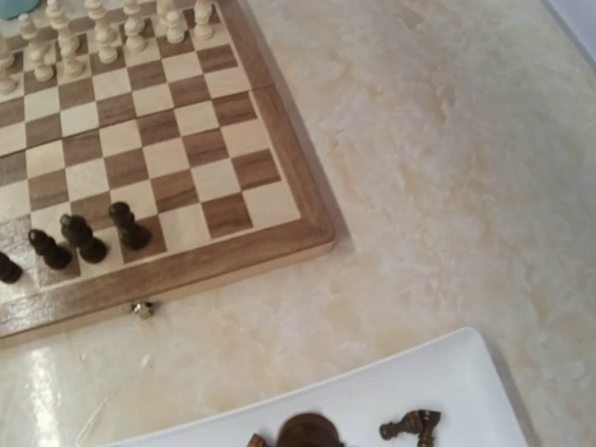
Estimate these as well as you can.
Q1. distance from camera to pixel (186, 88), in centimetres? A rough figure will do. Tell me briefly.
A1. The distance between the lens and pixel (186, 88) is 38 cm.

Q2. What's the distance from my viewpoint to pixel (98, 402), in centimetres? A rough figure will do. Use a full sentence.
A2. The distance between the camera and pixel (98, 402) comes out to 29 cm.

Q3. What's the length of the vector from pixel (98, 402) to pixel (550, 248), in centimetres? A rough figure will do. Tell me briefly.
A3. Straight-line distance, pixel (98, 402) to pixel (550, 248): 37 cm.

Q4. Work out whether pixel (300, 332) or pixel (414, 136) is the more distant one. Use a full sentence.
A4. Of pixel (300, 332) and pixel (414, 136), the one farther from the camera is pixel (414, 136).

Q5. dist pixel (186, 88) to pixel (101, 242), in centimetres? A rough figure will do. Use a full sentence.
A5. Measured point to point, pixel (186, 88) and pixel (101, 242) are 15 cm apart.

Q6. Determine whether pixel (101, 242) is located at a distance greater than 60 cm from the camera. (Y/N)
A6. N

Q7. Order pixel (550, 248) and pixel (28, 375) by distance to the camera: which is closest? Use a full sentence.
A7. Weighing pixel (550, 248) against pixel (28, 375) for camera distance, the nearer is pixel (28, 375).

